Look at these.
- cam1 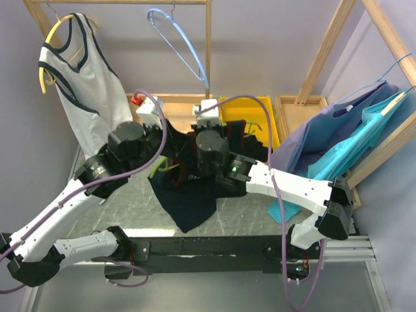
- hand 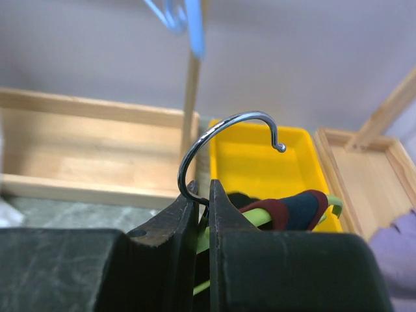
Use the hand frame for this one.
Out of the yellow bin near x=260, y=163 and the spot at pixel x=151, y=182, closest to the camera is the spot at pixel x=151, y=182.
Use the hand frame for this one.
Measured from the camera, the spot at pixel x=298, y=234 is 33 mm away.
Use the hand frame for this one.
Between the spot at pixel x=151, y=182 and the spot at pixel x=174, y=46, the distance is 295 mm.
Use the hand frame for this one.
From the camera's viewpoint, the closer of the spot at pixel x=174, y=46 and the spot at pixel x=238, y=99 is the spot at pixel x=174, y=46.
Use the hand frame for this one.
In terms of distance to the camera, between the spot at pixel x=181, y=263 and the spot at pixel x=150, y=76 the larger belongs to the spot at pixel x=150, y=76.
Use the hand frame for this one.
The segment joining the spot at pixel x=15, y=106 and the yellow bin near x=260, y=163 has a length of 590 mm.
